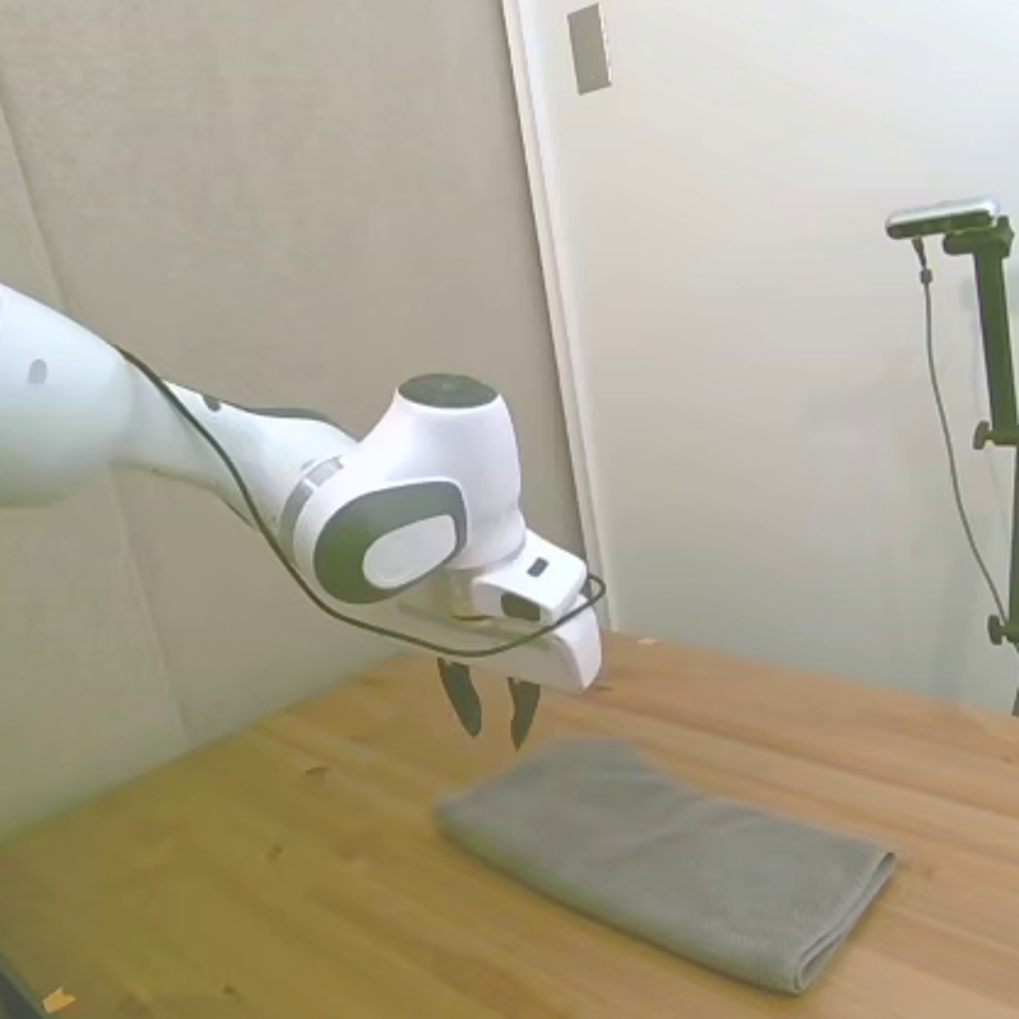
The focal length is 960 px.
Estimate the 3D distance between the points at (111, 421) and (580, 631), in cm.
36.7
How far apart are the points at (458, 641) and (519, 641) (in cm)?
6.0
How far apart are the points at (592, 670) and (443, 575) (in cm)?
14.3
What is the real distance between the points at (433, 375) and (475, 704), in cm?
31.1
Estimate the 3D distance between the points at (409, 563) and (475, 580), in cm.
8.1
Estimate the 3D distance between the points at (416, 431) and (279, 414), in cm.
12.9
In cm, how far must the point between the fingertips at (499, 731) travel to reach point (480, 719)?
2.1
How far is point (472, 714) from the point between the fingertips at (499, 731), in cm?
3.3
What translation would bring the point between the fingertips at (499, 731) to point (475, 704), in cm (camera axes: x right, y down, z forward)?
-1.9, -2.8, -1.8
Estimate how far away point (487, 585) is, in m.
0.716
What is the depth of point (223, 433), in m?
0.652
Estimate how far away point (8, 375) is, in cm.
43.8
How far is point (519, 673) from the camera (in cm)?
78.4
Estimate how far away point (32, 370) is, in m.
0.447
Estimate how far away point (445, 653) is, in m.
0.806
